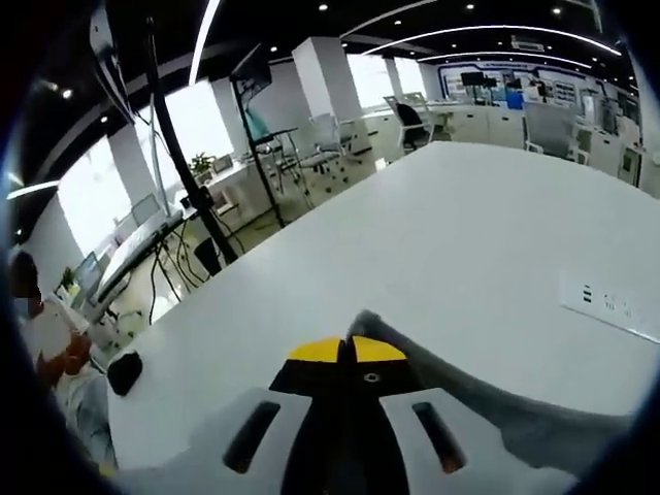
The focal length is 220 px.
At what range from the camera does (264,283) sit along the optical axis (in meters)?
0.293

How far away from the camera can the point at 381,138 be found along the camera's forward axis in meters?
3.137

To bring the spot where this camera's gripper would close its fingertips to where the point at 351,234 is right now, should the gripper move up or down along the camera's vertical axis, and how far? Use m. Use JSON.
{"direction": "up", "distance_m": 0.065}

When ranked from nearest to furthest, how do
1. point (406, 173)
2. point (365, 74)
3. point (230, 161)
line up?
point (406, 173), point (230, 161), point (365, 74)

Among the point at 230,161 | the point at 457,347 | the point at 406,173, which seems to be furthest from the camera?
the point at 230,161

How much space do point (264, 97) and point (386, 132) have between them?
2.569m

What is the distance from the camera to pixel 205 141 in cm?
314.8

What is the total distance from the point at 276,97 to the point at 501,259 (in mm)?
4690

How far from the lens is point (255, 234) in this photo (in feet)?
7.513

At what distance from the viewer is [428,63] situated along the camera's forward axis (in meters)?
4.622

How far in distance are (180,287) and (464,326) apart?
2480mm

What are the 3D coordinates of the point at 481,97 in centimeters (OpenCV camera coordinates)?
(334.7, -343.4, 356.0)

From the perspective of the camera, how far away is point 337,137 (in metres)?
2.659

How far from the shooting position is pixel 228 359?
19.3 centimetres

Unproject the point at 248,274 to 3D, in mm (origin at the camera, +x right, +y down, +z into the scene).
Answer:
(-148, 54, 321)

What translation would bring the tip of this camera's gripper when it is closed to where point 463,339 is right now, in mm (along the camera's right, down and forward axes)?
(95, 31, 26)

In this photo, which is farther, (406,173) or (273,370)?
(406,173)

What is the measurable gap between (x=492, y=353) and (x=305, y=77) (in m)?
4.550

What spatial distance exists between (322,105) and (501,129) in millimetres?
3068

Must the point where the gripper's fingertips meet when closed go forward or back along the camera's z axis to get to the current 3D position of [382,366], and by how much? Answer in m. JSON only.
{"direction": "back", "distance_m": 0.046}

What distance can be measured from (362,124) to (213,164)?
2.469 meters

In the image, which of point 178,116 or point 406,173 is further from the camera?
point 178,116

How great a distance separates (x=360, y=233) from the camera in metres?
0.332

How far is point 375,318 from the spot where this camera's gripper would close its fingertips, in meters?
0.079

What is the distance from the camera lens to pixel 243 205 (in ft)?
8.505

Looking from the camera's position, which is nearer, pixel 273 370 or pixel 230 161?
pixel 273 370

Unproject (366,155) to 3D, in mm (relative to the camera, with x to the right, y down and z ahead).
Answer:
(465, -1568, 3769)
